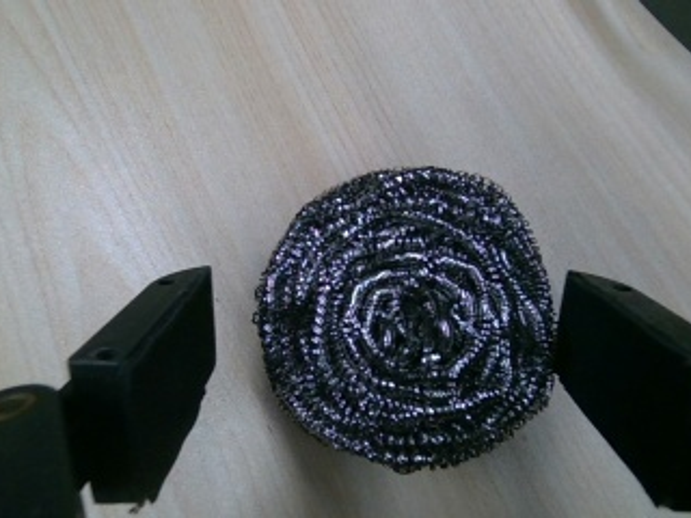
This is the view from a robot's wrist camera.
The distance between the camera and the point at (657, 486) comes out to 0.07m.
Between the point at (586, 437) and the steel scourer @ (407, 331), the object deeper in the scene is the point at (586, 437).
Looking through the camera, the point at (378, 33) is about 0.13m away.
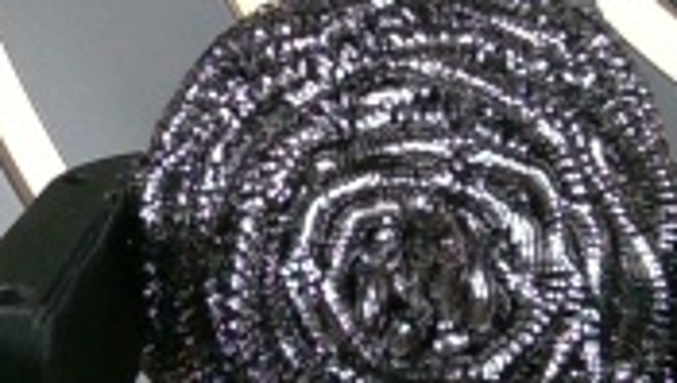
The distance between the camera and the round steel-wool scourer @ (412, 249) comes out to 0.07m.
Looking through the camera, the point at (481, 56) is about 0.07m away.
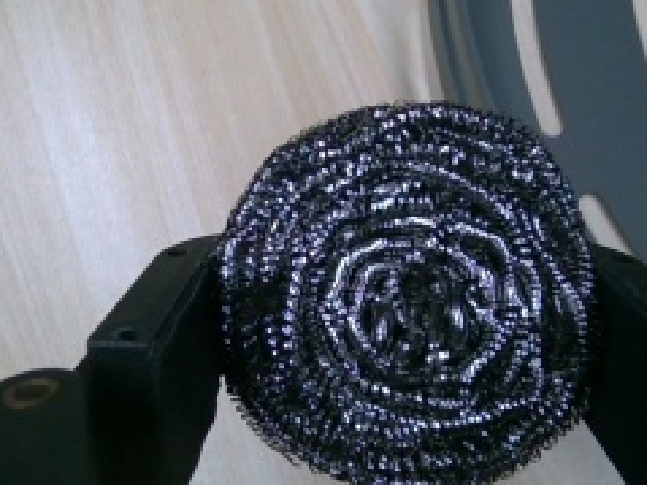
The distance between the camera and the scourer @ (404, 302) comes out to 0.07m.
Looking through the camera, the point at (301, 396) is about 0.07m away.
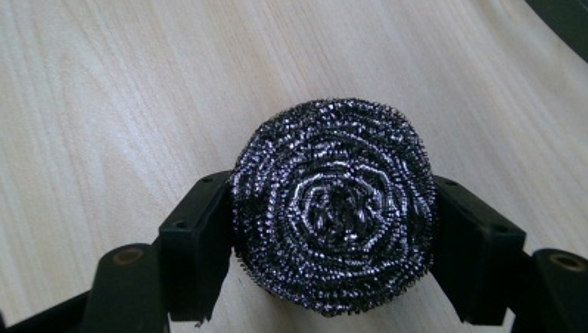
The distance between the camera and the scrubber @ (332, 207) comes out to 0.07m.
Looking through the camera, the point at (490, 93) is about 0.12m away.
